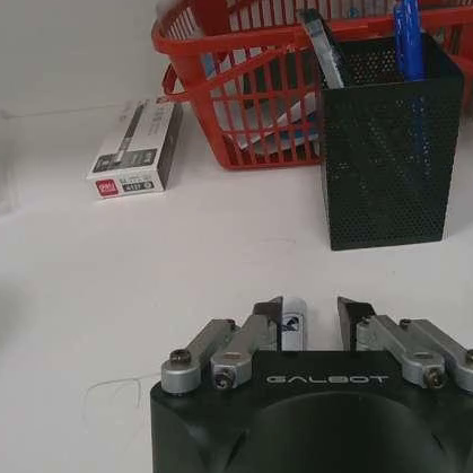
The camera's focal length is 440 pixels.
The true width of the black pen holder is 7.2 cm.
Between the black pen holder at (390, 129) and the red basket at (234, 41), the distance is 12.0 cm.
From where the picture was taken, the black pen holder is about 23.0 cm away.
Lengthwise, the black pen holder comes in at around 12.7 cm.
